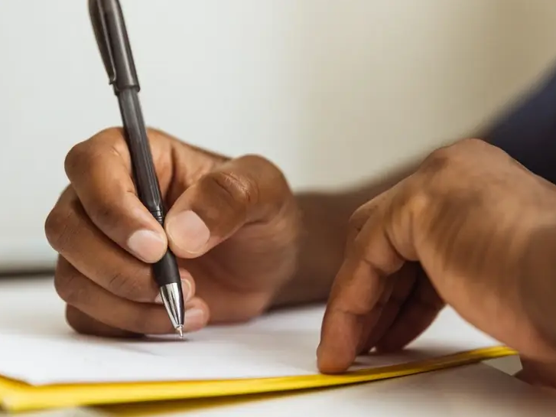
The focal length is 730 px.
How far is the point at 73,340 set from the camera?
32 centimetres

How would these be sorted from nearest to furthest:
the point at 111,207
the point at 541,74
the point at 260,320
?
1. the point at 111,207
2. the point at 260,320
3. the point at 541,74

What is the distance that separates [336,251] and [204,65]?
0.78ft

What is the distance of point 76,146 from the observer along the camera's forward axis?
370 millimetres

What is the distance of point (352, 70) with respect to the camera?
0.75 meters

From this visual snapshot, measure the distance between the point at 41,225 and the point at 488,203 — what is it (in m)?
0.36

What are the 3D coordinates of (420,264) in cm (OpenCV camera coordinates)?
(6, 3, 33)

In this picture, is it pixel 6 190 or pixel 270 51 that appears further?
pixel 270 51

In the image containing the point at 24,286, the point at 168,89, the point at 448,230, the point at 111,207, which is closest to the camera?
the point at 448,230

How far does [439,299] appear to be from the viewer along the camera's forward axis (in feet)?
1.13

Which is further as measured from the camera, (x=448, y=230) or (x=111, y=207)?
(x=111, y=207)

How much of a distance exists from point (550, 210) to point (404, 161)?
0.47 m

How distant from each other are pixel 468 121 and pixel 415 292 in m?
0.52

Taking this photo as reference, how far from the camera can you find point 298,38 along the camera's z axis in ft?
2.30

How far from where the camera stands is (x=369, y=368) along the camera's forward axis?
31 centimetres

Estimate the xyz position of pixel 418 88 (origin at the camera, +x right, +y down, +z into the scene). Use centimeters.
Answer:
(15, -13, 80)

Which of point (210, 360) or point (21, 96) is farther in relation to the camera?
point (21, 96)

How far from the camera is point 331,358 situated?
0.29 meters

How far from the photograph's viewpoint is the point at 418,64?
0.79 m

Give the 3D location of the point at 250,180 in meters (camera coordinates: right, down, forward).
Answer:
(-0.01, -0.01, 0.37)

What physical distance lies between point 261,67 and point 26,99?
0.22m

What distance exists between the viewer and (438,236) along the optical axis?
0.28m

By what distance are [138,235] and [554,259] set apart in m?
0.17
